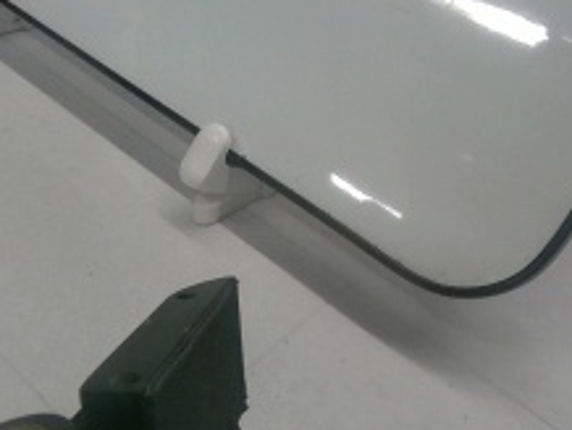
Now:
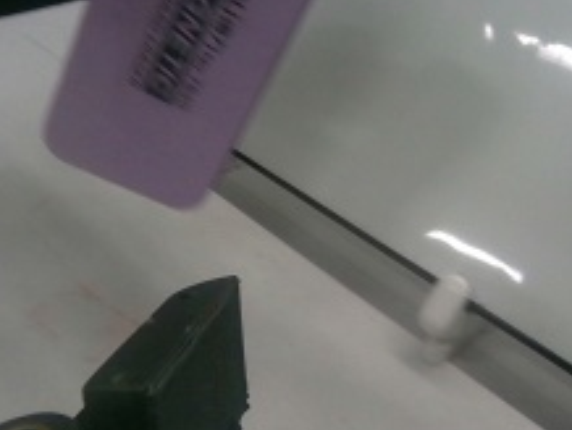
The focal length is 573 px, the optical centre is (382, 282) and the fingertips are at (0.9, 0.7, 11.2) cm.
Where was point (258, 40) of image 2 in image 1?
out of view
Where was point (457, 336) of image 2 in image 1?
[223, 192]
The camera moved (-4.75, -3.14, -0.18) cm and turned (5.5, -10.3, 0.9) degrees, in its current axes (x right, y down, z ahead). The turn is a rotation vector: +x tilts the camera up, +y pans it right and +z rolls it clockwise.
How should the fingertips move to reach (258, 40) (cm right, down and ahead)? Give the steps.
Match in image 1: out of view, so can't triangulate
Estimated depth: about 14.9 cm
Right of the camera = (x - centre x) * depth / focal length = (258 - 382) * 14.9 / 573 = -3.2 cm
Down from the camera = (y - centre y) * depth / focal length = (40 - 282) * 14.9 / 573 = -6.3 cm
From the fingertips = (right, down, depth) - fingertips = (-3.2, -6.3, 14.9) - (0.9, 0.7, 11.2) = (-4.1, -7.0, 3.7) cm
Is that point where the fingertips would close? no
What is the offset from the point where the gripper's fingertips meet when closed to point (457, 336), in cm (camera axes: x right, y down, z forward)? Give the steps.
Match in image 1: (223, 192)
Lens distortion: small
With the camera's turn undone = (223, 192) rotated by (-5.5, 10.3, -0.9) degrees = (330, 251)
Disparity in x = 330 - 457 = -127 px
Pixels from centre = 330 - 382 = -52 px
Depth = (focal length * move right - pixels from centre * move ahead) / disparity = (573 * (-4.75) - (-52) * (-0.18)) / (-127) = (-2721.75 - 9.36) / (-127) = -2731.11 / (-127) = 21.5 cm
Right of the camera = (x - centre x) * depth / focal length = (457 - 382) * 21.5 / 573 = 2.8 cm
Down from the camera = (y - centre y) * depth / focal length = (336 - 282) * 21.5 / 573 = 2.0 cm
From the fingertips = (right, down, depth) - fingertips = (2.8, 2.0, 21.5) - (0.9, 0.7, 11.2) = (1.9, 1.3, 10.3) cm
Is that point where the fingertips would close? no
